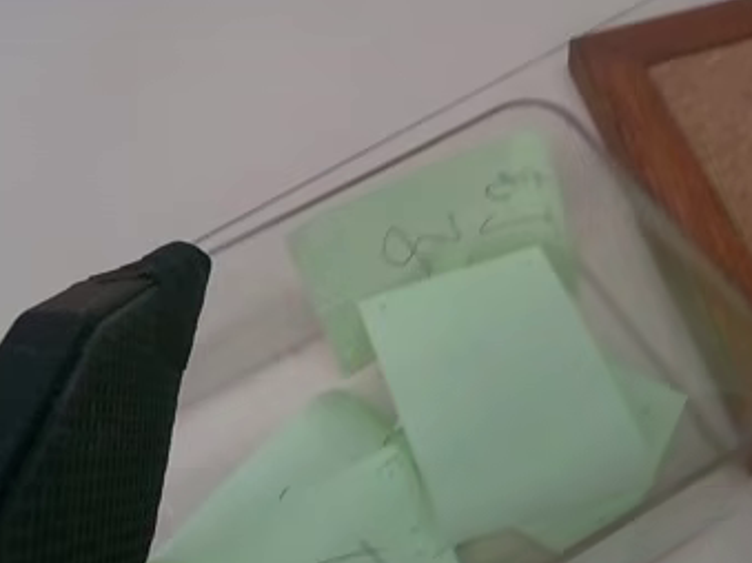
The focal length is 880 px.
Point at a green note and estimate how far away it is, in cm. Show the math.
Position in the image: (489, 202)
Edge pixels: (311, 302), (559, 195)
Size in pixels = √((559 - 311)² + (302 - 195)²) = 270 px
Actual size ≈ 6.5 cm
Distance = focal length · actual size / size in pixels = 880 · 6.5 / 270 = 21.2 cm
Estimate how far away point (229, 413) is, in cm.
21.8
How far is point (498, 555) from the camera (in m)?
0.182
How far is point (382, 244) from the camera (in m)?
0.212
